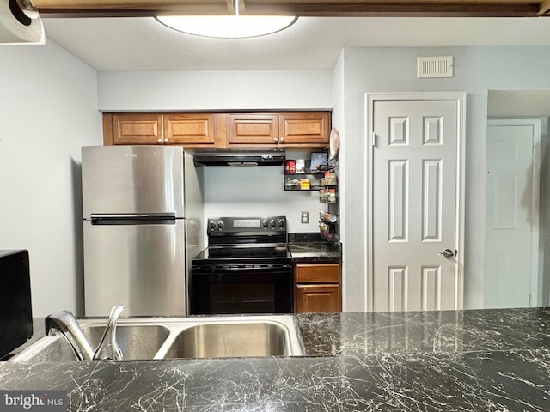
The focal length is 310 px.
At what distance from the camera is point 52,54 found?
86.0 inches

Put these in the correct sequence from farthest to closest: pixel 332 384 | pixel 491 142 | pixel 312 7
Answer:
1. pixel 491 142
2. pixel 312 7
3. pixel 332 384

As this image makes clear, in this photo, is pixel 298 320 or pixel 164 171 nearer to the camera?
pixel 298 320

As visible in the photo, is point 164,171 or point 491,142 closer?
point 164,171

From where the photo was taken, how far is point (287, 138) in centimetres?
283

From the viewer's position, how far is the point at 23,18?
2.47ft

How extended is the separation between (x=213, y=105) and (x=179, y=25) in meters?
0.93

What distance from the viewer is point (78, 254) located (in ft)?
8.16

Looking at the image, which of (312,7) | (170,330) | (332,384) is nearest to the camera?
(332,384)

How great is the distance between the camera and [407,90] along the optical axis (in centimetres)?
234

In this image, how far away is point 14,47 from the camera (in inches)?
72.6

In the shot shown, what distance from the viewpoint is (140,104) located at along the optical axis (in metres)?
2.73

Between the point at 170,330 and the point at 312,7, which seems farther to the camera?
the point at 170,330

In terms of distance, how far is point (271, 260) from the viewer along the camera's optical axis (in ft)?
8.20

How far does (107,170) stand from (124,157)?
0.52 ft

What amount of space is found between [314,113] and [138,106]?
5.06 ft

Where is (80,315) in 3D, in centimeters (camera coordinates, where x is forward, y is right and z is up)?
(250, -155, -87)

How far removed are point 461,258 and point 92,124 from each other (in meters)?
3.16

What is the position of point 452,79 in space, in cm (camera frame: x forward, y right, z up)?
(234, 132, 94)

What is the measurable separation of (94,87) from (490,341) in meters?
3.14

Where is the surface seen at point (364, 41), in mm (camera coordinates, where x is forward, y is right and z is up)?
(2234, 640, 1172)

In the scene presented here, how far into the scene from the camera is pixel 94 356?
2.89 ft

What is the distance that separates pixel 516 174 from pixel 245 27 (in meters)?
2.95
